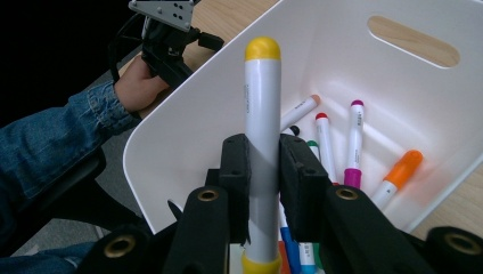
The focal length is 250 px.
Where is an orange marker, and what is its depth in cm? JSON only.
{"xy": [404, 168], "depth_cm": 25.2}
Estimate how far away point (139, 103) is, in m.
0.372
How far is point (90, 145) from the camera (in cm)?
37.6
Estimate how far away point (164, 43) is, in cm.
32.4
